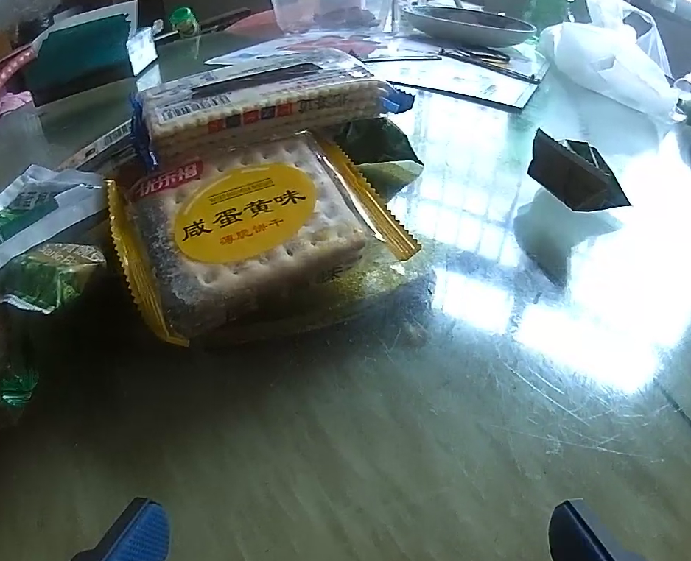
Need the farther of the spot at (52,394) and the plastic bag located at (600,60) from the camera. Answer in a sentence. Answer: Measured from the camera, the farther of the spot at (52,394) and the plastic bag located at (600,60) is the plastic bag located at (600,60).
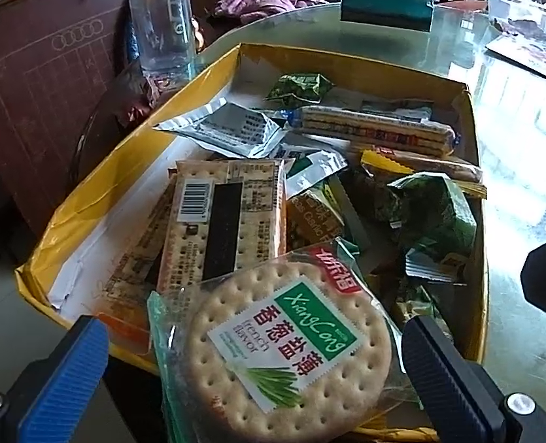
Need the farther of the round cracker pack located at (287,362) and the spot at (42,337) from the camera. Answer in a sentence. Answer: Measured from the camera, the farther of the round cracker pack located at (287,362) and the spot at (42,337) is the spot at (42,337).
